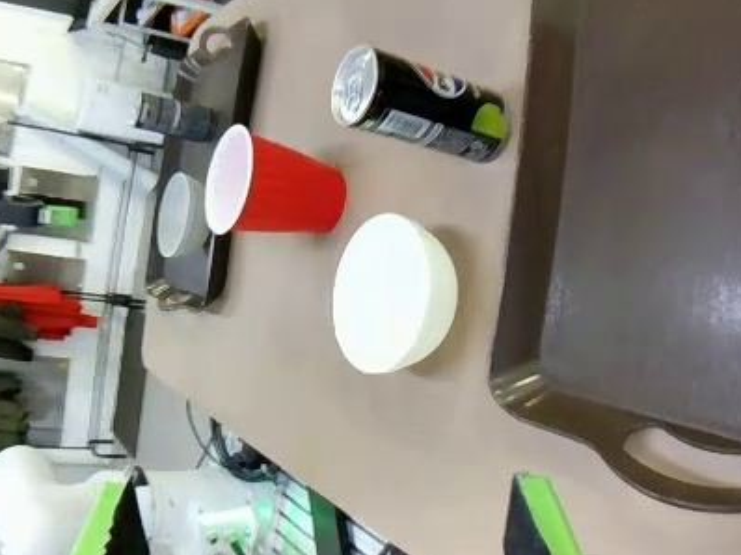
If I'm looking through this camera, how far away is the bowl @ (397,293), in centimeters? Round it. 46
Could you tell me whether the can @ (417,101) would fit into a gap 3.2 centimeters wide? Nope.
